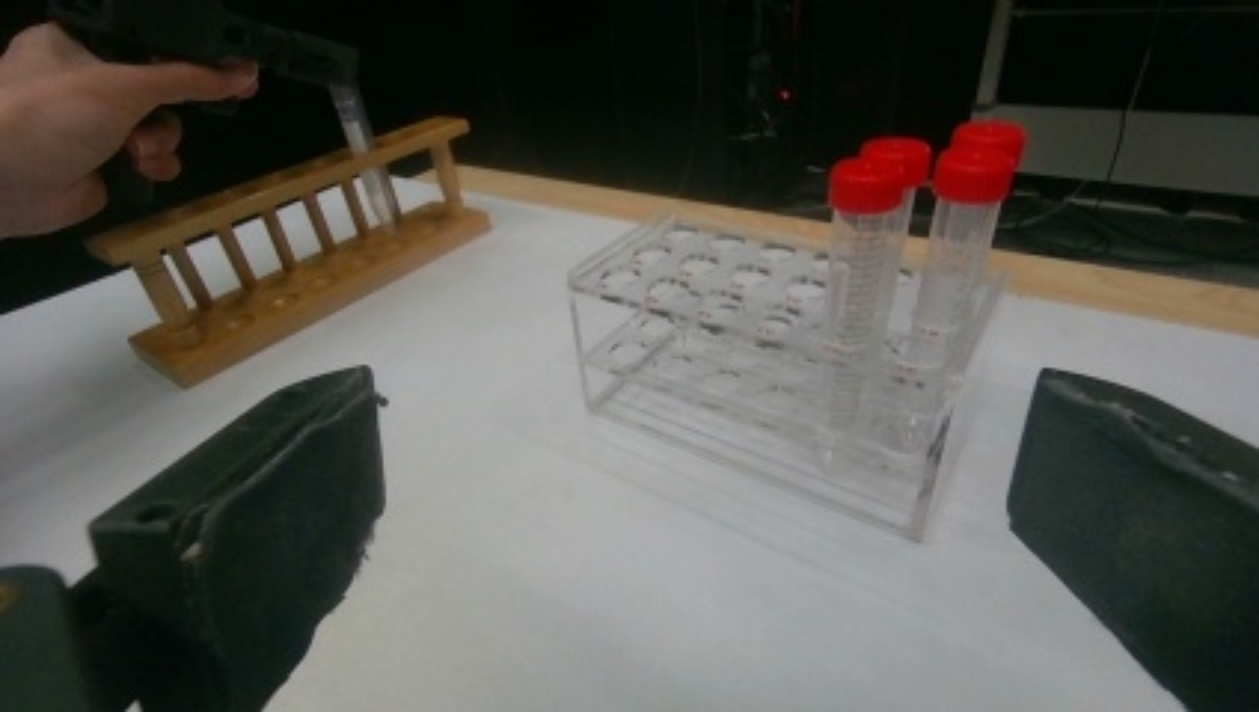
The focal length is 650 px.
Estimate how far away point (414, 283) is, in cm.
44.3
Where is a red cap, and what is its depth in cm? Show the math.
Location: (868, 185)
Edge pixels: (829, 185), (904, 185)
Apparent span = 904 - 829 = 75 px
Actual span: about 2.1 cm
Depth = focal length * actual span / apparent span = 650 * 2.1 / 75 = 18.2 cm
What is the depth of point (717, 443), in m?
0.282
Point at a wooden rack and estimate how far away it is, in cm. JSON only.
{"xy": [212, 333], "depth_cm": 38.0}
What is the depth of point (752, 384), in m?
0.259
